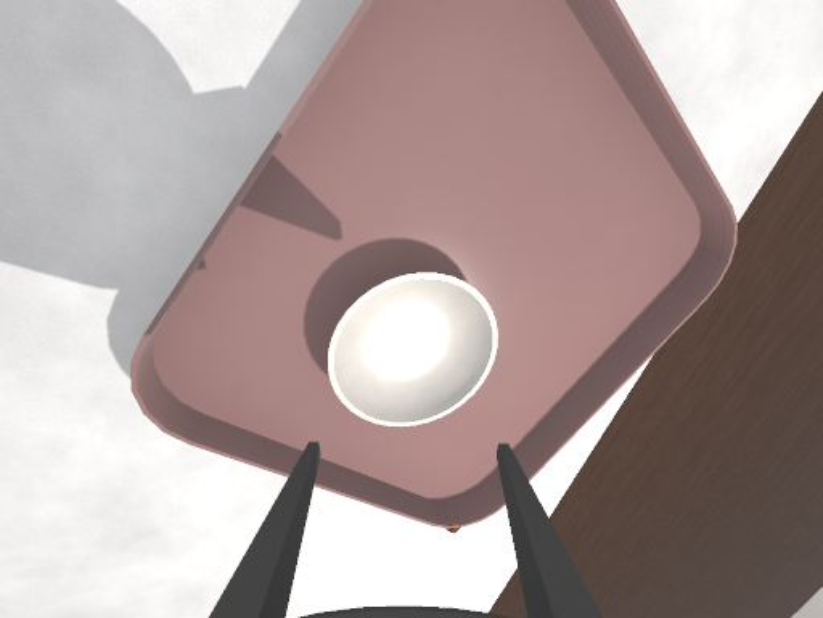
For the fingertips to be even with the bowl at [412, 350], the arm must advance 0.086 m.
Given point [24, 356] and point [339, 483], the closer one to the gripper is point [339, 483].
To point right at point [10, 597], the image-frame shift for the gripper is down.
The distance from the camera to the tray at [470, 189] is 0.184 m.
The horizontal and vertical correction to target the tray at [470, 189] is 0.030 m to the right and 0.062 m up.
